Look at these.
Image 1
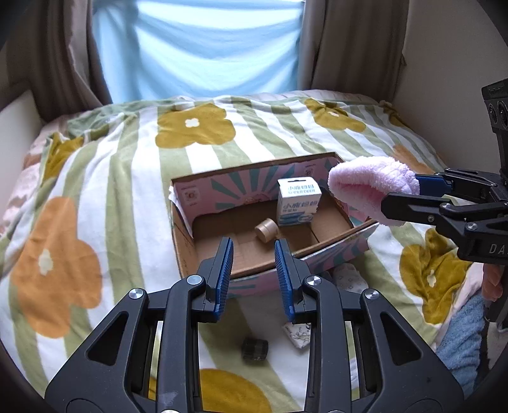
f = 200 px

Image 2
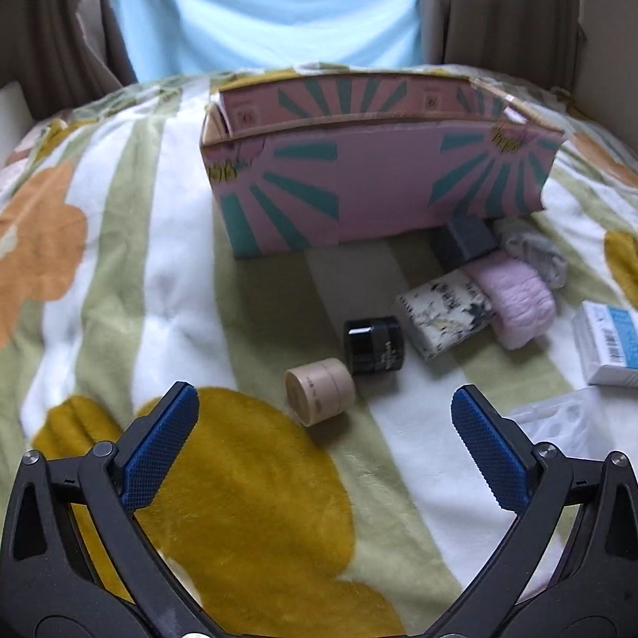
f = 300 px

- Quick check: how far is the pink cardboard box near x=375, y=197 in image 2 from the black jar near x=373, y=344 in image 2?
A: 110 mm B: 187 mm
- A
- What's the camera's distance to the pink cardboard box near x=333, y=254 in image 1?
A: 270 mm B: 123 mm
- A
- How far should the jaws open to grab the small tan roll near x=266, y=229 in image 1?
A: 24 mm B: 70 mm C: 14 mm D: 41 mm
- D
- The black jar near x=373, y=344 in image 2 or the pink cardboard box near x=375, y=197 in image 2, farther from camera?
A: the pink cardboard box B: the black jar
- A
